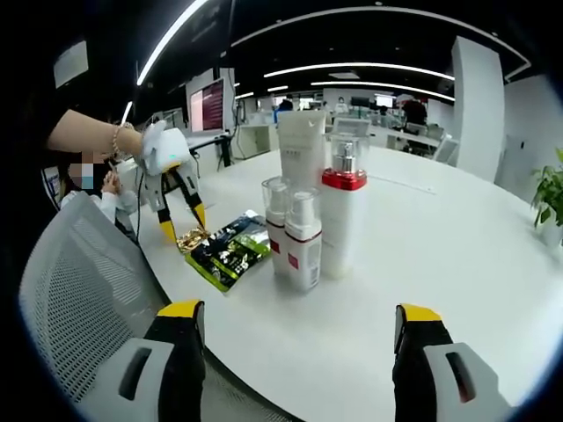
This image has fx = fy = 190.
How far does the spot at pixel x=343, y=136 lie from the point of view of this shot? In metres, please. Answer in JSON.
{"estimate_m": 0.151}

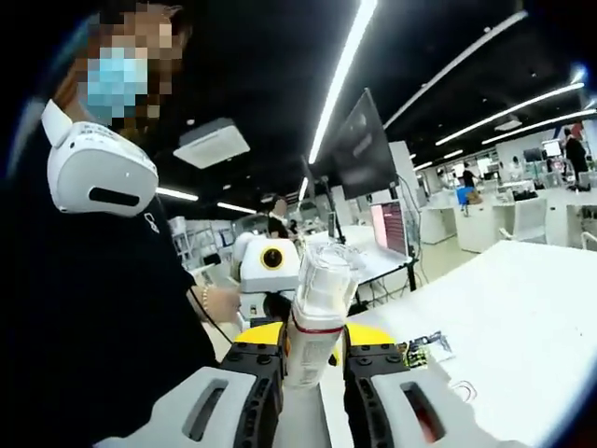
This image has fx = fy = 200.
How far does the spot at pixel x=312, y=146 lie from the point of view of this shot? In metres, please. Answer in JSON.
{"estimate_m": 3.796}

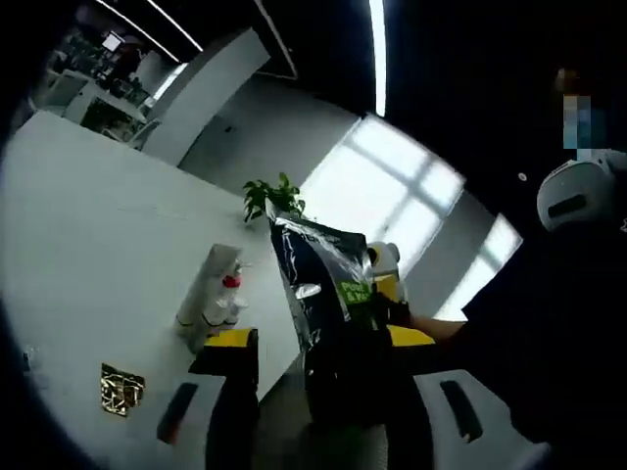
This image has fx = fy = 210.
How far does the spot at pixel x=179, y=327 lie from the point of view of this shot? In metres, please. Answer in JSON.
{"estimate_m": 0.254}

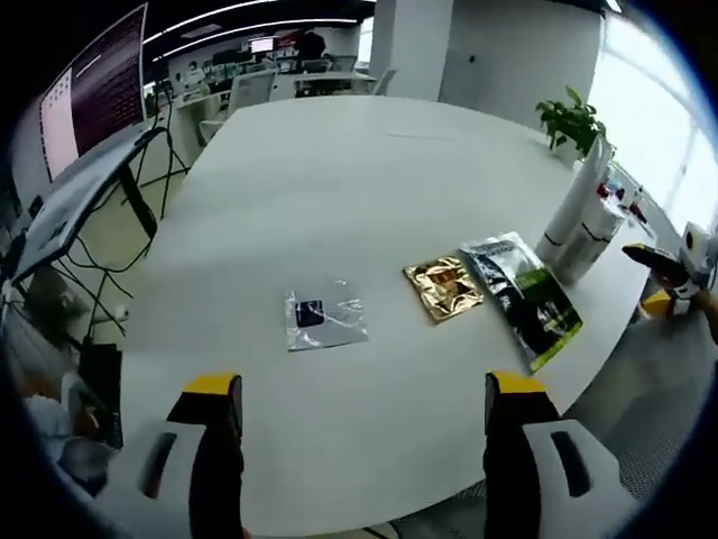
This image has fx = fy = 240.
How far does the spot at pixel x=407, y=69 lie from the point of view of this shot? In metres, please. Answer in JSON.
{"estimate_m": 2.076}

